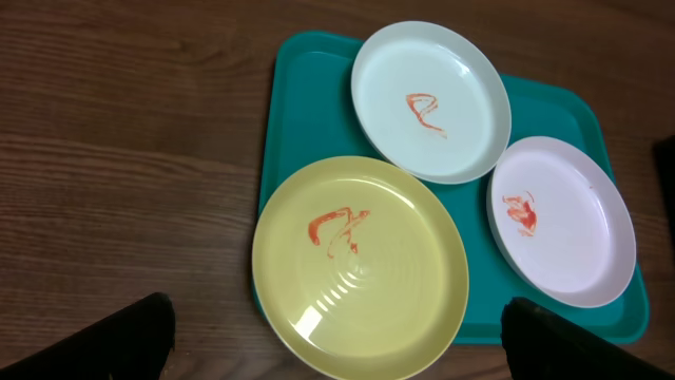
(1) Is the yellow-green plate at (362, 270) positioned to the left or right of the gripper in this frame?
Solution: right
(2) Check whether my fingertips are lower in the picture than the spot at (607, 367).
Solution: No.
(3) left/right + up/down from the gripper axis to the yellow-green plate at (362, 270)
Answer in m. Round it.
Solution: You'd move 0.02 m right and 0.12 m down.
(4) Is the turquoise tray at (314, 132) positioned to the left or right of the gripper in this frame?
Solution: left
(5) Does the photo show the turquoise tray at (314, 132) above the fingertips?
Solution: Yes.
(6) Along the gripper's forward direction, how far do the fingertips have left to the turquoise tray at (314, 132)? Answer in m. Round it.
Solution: 0.26 m more.
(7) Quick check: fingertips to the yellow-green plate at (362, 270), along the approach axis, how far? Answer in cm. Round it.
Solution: Still 16 cm.
